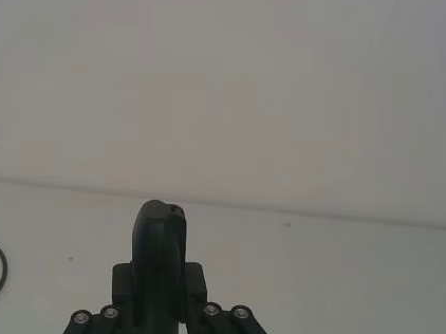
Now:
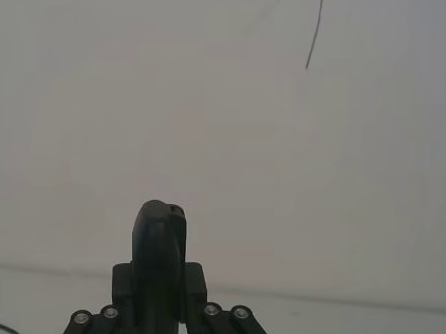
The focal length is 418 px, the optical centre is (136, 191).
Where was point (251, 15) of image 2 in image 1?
out of view
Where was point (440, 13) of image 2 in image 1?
out of view
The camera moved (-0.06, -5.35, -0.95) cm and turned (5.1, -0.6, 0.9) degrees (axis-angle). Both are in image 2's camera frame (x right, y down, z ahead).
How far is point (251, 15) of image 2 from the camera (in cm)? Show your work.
Same point in image 1: out of view, so can't triangulate
Depth ≈ 42.1 cm
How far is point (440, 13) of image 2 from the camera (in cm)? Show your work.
Same point in image 1: out of view, so can't triangulate
Depth ≈ 39.7 cm
